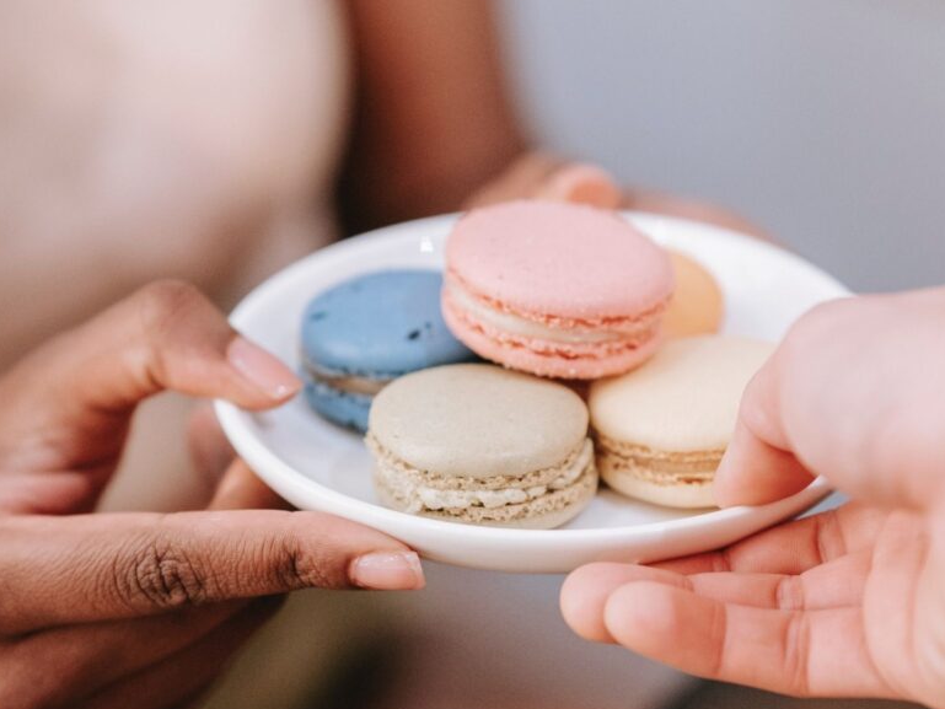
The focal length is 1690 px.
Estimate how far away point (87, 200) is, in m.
0.427
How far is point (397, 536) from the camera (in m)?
0.306
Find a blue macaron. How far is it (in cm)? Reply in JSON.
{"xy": [372, 339], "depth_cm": 35.6}
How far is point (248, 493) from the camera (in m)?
0.346
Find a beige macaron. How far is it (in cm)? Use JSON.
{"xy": [482, 447], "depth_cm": 32.0}
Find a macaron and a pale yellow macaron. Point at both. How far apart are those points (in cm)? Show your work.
Macaron: pixel (554, 289), depth: about 34.2 cm
Pale yellow macaron: pixel (674, 419), depth: about 33.4 cm
Difference in the image plane: about 3.5 cm
Depth difference = 34.2 - 33.4 = 0.8 cm
Total distance = sqrt(difference in the image plane^2 + depth difference^2) = sqrt(3.5^2 + 0.8^2) = 3.6 cm
